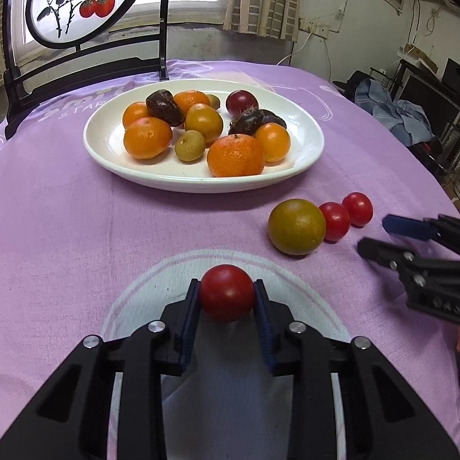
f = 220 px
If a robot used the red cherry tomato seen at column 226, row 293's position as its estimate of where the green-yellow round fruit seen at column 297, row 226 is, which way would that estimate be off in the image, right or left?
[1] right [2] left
2
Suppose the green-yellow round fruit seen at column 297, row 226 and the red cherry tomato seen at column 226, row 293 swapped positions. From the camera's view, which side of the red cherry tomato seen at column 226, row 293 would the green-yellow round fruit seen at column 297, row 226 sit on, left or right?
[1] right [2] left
2
